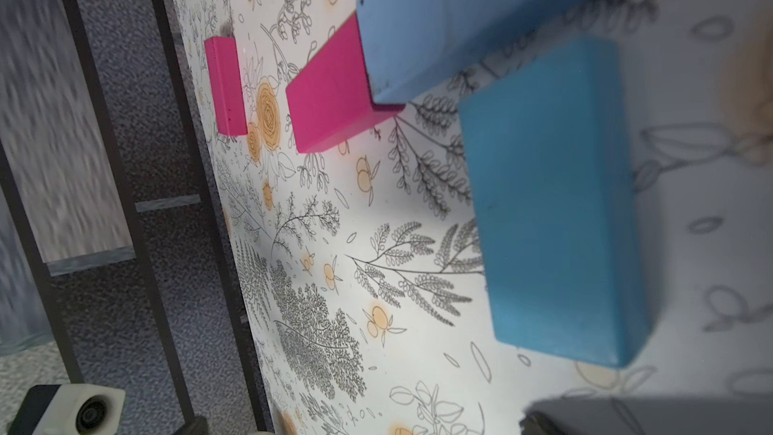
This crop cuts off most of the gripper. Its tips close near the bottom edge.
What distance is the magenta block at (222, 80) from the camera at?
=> About 23.0 cm
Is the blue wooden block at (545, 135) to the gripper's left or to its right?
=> Right
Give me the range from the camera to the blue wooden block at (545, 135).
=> About 6.6 cm
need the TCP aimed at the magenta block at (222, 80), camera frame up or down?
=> Up
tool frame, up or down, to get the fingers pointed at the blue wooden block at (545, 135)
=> Up
